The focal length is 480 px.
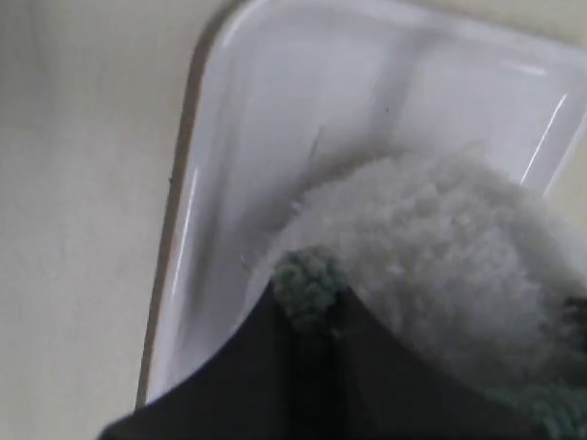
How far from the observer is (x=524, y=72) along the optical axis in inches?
8.40

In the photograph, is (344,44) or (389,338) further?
(344,44)

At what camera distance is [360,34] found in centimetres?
16.7

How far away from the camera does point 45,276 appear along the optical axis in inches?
6.25

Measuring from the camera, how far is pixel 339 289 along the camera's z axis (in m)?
0.10

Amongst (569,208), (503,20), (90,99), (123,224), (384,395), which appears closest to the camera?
(384,395)

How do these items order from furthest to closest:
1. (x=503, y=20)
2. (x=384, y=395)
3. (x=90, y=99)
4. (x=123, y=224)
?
(x=503, y=20) → (x=123, y=224) → (x=90, y=99) → (x=384, y=395)

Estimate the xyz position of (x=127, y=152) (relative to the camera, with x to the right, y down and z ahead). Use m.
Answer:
(-0.053, -0.021, 0.150)

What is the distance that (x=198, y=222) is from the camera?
0.18m

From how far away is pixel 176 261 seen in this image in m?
0.18

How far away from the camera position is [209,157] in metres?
0.16

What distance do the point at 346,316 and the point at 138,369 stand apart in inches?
5.47

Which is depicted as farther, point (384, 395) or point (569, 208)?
point (569, 208)

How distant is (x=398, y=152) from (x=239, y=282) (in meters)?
0.09

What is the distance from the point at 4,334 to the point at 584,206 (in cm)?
31.7

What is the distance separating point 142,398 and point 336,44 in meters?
0.17

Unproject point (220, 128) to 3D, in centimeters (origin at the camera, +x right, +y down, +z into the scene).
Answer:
(-2.5, -3.1, 16.0)

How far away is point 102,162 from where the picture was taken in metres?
0.15

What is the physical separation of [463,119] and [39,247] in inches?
6.95

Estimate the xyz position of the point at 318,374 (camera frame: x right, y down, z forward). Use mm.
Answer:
(5, 32, 101)

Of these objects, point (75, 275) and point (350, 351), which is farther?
point (75, 275)

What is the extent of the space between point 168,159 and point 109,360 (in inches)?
3.48

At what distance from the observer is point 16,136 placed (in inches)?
5.22
